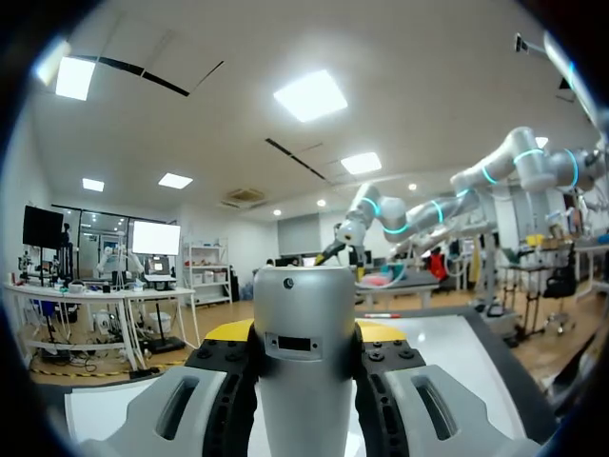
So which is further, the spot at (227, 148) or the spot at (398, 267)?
The spot at (227, 148)
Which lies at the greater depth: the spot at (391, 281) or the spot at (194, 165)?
The spot at (194, 165)
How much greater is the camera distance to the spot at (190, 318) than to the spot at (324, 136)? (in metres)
0.50 meters
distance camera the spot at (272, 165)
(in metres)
3.25 meters
